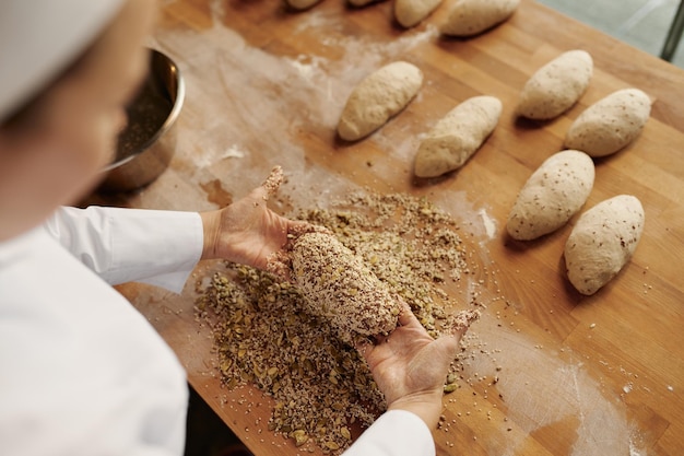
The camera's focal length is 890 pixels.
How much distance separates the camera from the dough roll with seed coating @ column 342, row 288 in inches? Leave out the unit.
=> 44.2
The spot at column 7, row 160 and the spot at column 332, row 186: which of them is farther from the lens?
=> spot at column 332, row 186
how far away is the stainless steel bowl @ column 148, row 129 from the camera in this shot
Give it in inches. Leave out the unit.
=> 53.9
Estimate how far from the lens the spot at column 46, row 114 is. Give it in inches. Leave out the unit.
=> 25.9
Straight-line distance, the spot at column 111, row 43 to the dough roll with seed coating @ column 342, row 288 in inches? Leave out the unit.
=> 21.1
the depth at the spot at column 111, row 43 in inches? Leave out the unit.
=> 26.1
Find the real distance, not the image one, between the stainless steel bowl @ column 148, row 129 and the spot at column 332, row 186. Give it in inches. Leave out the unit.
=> 11.8
